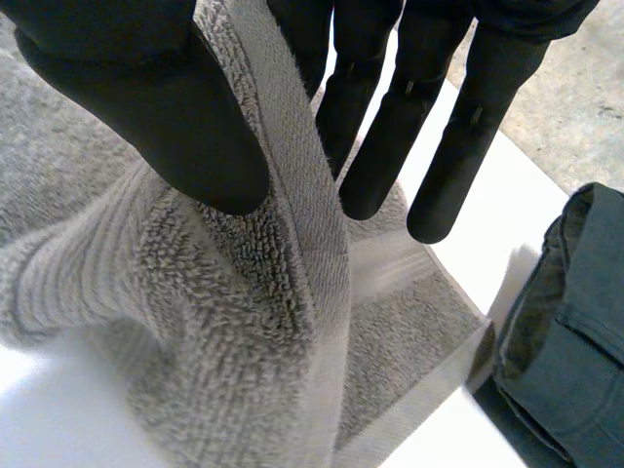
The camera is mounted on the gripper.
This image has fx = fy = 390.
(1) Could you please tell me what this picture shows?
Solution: A black robotic hand is holding a grey towel over a white surface, with a folded dark blue-green cloth item nearby and a speckled floor beyond.
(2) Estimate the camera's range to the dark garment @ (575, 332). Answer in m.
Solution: 0.187 meters.
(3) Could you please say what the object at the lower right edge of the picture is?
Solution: It is a folded dark blue-green cloth item, possibly a garment.
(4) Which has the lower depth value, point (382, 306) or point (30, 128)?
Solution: Point (30, 128).
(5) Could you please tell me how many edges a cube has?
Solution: A cube has twelve edges.
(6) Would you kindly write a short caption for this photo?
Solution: A black robotic hand handles a grey towel on a white table.
